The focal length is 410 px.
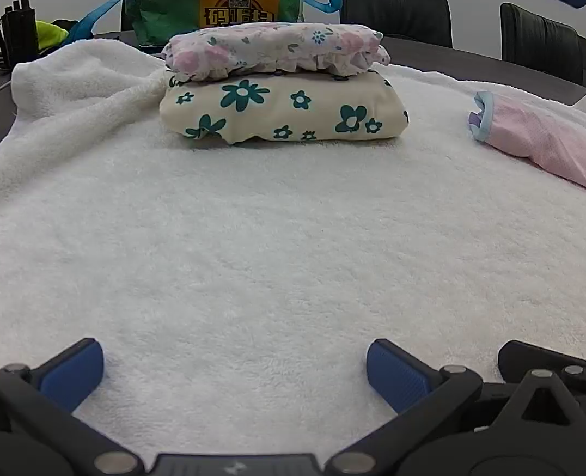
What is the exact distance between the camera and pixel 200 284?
179mm

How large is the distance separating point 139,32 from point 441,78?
1.524 ft

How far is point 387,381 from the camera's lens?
0.129 m

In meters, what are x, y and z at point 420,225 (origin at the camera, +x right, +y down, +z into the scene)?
(0.076, -0.008, 0.233)

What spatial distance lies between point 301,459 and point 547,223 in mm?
273

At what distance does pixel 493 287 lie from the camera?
195 mm

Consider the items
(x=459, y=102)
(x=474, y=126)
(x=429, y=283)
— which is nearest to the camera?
(x=429, y=283)

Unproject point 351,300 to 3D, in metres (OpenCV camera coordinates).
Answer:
(0.026, 0.028, 0.179)

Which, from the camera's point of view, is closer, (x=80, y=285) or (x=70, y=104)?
(x=80, y=285)

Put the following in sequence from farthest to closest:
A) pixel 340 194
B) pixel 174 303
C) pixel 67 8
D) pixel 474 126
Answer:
1. pixel 67 8
2. pixel 474 126
3. pixel 340 194
4. pixel 174 303

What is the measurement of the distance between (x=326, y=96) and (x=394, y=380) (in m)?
0.219

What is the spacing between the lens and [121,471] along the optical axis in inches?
2.03

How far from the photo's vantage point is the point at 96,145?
0.924ft

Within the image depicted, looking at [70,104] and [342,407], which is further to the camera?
[70,104]

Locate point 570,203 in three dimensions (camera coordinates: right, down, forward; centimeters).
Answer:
(23.8, -3.0, 28.7)

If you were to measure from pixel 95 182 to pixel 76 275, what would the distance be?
8.9cm

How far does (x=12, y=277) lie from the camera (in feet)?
0.544

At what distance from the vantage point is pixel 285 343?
157 mm

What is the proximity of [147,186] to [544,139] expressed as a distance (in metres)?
0.351

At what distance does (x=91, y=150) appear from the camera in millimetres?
276

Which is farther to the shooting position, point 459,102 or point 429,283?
point 459,102

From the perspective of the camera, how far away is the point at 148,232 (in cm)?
20.5

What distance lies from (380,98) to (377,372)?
8.79 inches
